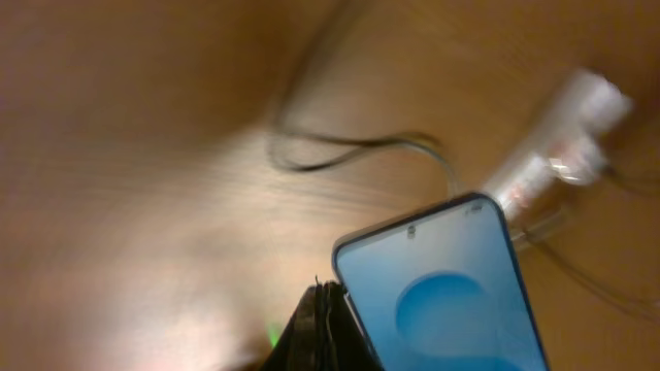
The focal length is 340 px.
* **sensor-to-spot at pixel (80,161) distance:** 17.2 cm
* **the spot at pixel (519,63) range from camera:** 28.8 cm
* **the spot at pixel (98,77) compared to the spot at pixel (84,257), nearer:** the spot at pixel (98,77)
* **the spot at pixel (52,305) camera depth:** 22.7 cm
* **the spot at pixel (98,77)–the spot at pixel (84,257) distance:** 12.5 cm
